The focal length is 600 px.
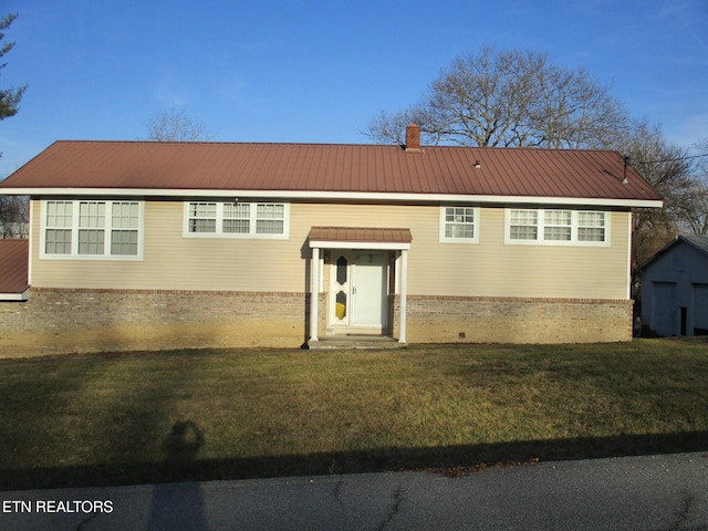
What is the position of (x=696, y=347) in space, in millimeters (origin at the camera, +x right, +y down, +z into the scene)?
(7150, 1721, 12477)

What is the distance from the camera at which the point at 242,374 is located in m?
9.43

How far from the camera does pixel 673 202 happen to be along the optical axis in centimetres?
3153

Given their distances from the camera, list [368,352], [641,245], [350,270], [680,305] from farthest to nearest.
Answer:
[641,245], [680,305], [350,270], [368,352]

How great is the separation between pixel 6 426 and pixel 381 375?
492 centimetres

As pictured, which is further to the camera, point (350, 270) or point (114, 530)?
point (350, 270)

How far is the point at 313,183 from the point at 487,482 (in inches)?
402

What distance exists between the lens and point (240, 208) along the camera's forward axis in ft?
46.8

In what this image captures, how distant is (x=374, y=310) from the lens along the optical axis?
1456 centimetres

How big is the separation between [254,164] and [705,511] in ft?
42.6

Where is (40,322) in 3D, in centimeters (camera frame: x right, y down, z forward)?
(-746, 135, 1420)

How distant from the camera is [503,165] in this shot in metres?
15.6

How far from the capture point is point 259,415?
7074 mm

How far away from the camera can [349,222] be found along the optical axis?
14.3 metres

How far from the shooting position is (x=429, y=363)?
33.2 ft

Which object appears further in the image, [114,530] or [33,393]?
[33,393]

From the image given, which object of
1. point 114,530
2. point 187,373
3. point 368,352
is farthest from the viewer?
point 368,352

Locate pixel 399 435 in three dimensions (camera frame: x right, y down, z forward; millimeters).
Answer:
(491, 1814, 6383)

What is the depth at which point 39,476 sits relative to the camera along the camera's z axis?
18.7ft

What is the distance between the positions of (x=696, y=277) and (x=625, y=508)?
2369 centimetres

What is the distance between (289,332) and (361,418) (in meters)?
7.42

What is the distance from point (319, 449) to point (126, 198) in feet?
33.7
